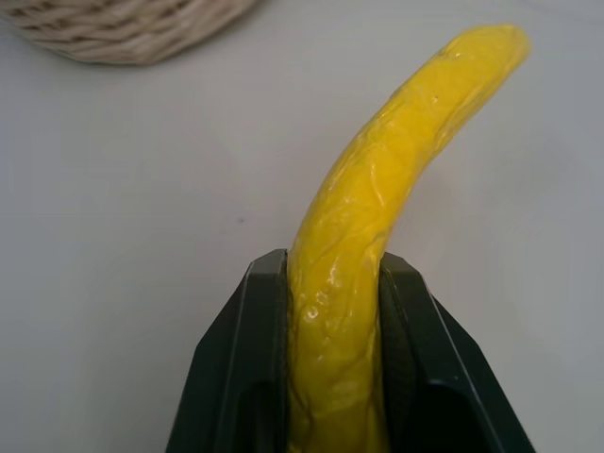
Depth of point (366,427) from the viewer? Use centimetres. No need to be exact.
In camera coordinates, point (366,427) has a depth of 6 cm.
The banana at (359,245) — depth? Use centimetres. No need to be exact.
In this image, the depth of the banana at (359,245) is roughly 7 cm.
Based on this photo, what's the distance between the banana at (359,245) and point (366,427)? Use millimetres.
Taking depth into account, the banana at (359,245) and point (366,427) are 31 mm apart.
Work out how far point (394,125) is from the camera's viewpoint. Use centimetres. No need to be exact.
In camera coordinates, point (394,125) has a depth of 8 cm.
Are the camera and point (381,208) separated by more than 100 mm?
no
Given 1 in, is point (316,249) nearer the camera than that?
no
